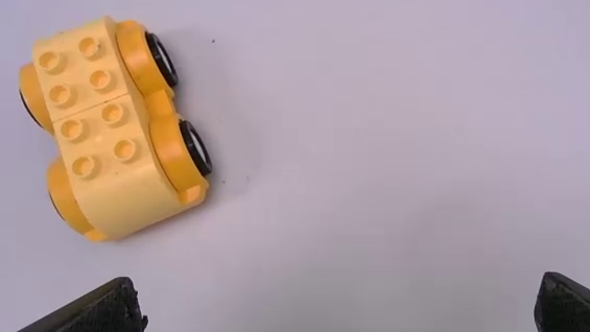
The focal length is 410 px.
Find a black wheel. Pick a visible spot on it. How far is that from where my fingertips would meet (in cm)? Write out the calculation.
Where the fingertips would meet: pixel (338, 298), depth ≈ 9.5 cm
Black wheel: pixel (159, 52), depth ≈ 18.4 cm
Forward = object depth − fingertip depth = 18.4 − 9.5 = 8.9 cm
Right of the fingertips ≈ -8.0 cm
Down from the fingertips ≈ -7.8 cm
Straight-line distance = √(forward² + right² + down²) = √(8.9² + (-8.0)² + (-7.8)²) = 14.3 cm
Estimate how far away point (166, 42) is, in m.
0.211
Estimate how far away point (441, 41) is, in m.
0.218
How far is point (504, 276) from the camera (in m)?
0.187
